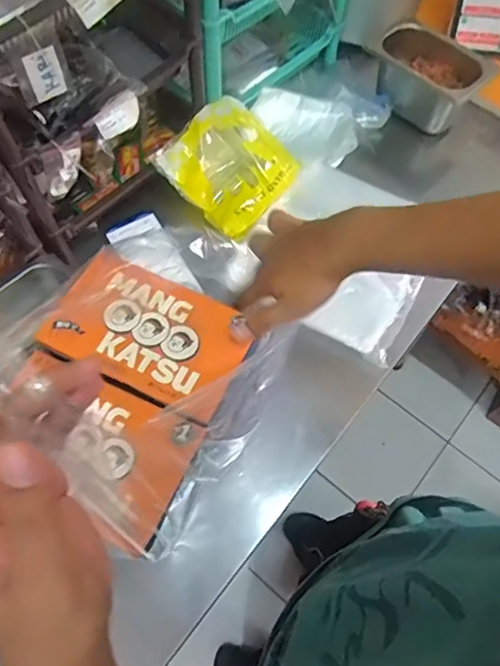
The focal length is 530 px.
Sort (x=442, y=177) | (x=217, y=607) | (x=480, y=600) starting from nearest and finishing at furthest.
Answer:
(x=480, y=600), (x=442, y=177), (x=217, y=607)

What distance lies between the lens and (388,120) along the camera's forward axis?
2.830 feet

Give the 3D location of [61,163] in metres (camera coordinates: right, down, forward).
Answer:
(-0.211, -0.190, 0.598)

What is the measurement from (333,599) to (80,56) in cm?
62.1

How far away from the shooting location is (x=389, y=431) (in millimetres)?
1554

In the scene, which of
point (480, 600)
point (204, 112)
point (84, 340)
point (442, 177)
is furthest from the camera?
point (442, 177)

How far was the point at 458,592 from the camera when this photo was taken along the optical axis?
0.290m

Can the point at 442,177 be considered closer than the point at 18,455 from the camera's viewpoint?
No

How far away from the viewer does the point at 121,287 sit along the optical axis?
1.619 feet

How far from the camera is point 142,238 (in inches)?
29.56

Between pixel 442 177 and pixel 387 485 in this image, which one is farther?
pixel 387 485

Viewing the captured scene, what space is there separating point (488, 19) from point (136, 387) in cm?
91.5

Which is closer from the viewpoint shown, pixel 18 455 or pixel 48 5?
pixel 18 455

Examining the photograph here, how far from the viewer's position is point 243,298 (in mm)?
526

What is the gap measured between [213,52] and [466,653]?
69.6 cm

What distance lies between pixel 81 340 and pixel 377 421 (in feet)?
4.052

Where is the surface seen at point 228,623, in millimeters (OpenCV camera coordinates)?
(-53, 730, 1341)

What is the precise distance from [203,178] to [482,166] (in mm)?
478

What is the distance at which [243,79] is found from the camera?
87.3 cm

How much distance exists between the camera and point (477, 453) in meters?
1.543

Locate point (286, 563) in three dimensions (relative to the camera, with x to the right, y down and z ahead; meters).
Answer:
(0.094, 0.600, 1.389)

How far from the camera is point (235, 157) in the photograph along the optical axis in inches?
29.51

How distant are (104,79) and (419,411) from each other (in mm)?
1272
